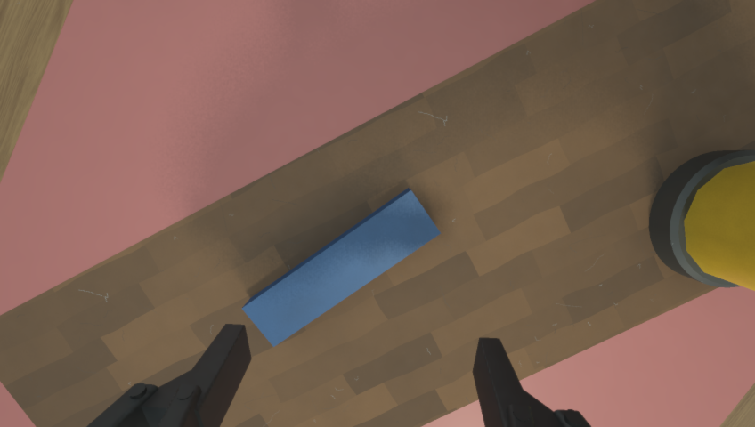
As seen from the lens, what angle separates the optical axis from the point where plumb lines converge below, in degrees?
10 deg
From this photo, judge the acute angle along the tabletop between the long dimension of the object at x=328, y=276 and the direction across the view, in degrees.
35 deg
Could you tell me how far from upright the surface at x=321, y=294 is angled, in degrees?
90 deg
